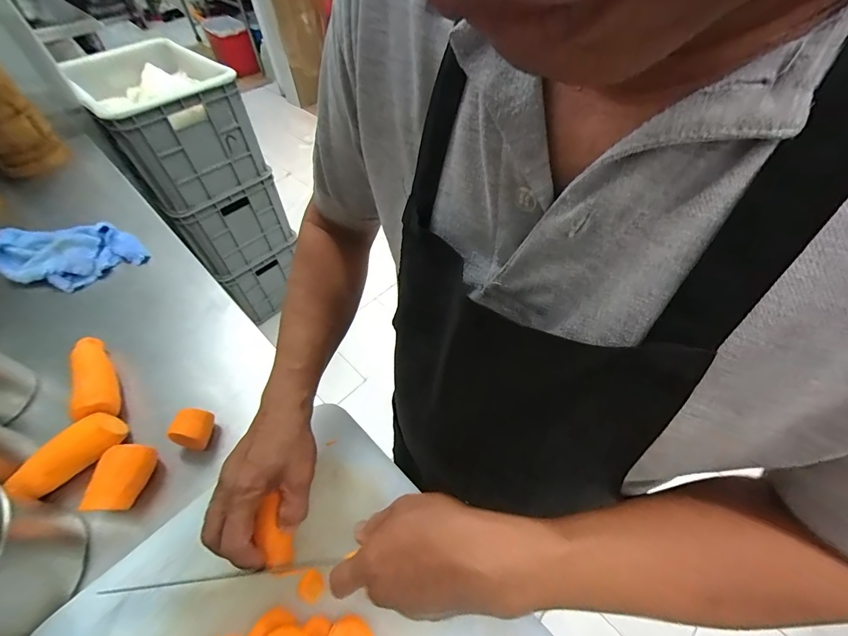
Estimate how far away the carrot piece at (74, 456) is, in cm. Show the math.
Endpoints: (11, 495), (118, 417)
True size ≈ 14.6 cm
Size in the image = √((118 − 11)² + (495 − 417)²) = 132 px
Focal length ≈ 360 px
Depth = focal length × true size / size in the image = 360 × 14.6 / 132 = 39.8 cm
